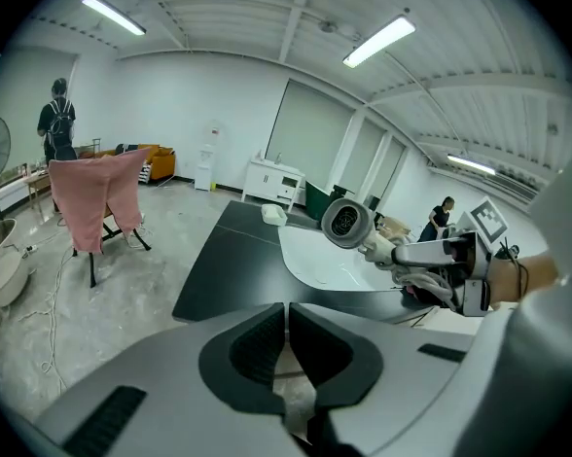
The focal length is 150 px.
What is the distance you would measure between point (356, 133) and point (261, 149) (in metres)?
2.13

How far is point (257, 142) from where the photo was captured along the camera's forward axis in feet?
8.58

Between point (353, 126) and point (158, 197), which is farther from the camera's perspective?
point (353, 126)

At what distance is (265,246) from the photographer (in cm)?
37.5

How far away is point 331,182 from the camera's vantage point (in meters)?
3.24

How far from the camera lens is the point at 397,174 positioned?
3309 mm

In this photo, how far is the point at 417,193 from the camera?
3548mm

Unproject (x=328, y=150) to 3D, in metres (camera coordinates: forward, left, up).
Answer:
(2.977, -0.939, 1.739)

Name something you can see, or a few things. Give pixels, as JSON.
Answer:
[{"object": "pink cloth", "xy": [98, 198]}]

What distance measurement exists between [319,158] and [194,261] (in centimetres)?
306.2

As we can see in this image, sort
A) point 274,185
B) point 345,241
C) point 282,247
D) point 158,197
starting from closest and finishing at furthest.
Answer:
point 345,241
point 282,247
point 158,197
point 274,185

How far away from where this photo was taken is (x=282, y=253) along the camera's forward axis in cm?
37.5

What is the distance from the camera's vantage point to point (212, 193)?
2507mm

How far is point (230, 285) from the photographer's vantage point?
0.795 feet

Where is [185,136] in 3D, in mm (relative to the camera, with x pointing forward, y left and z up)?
(2262, 1962, 1806)

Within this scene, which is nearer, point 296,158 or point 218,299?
point 218,299

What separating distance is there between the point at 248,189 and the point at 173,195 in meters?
1.27

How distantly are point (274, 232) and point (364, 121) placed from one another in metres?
3.84
